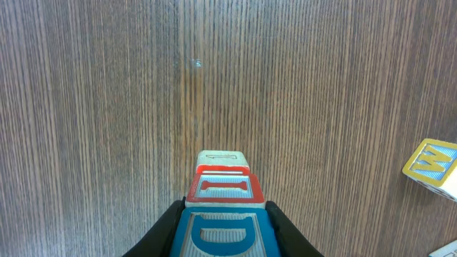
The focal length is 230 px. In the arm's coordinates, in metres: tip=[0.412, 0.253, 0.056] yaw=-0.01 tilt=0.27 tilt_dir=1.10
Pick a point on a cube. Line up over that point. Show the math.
Cube: at (430, 167)
Going straight down, the gripper lands at: (215, 161)
Offset right in the picture: about 0.142 m
Offset up in the picture: about -0.001 m
Picture right, in the arm's axes = (cos(yaw), sin(yaw)) = (cos(-0.01), sin(-0.01)) = (1.000, -0.010)
Picture up, in the arm's axes = (-sin(yaw), cos(yaw)) = (0.010, 1.000)
Move = offset right * picture right + offset up * picture up = 0.142 * (1.000, -0.010) + (-0.001) * (0.010, 1.000) = (0.142, -0.002) m
Target = tip + move = (0.412, 0.253) + (0.142, -0.002) = (0.554, 0.251) m
Length of the move = sqrt(0.142^2 + (-0.002)^2) = 0.142 m
Lined up already (within 0.02 m)? 0.142 >= 0.02, so no
